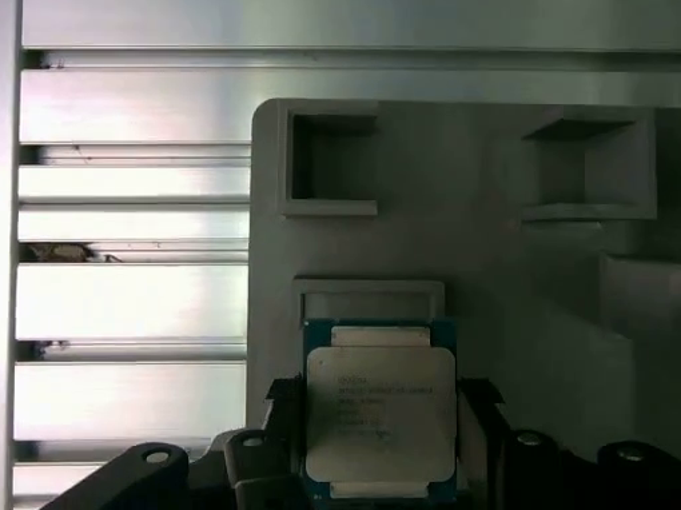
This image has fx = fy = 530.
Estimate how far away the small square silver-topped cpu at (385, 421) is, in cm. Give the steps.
True size ≈ 4.0 cm
Opposite edges: (309, 421), (454, 421)
Size in the image = 454 - 309 = 145 px
Distance from the camera = focal length · true size / size in the image = 530 · 4.0 / 145 = 14.6 cm
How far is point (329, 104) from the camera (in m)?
0.176
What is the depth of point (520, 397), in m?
0.209
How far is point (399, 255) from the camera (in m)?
0.210
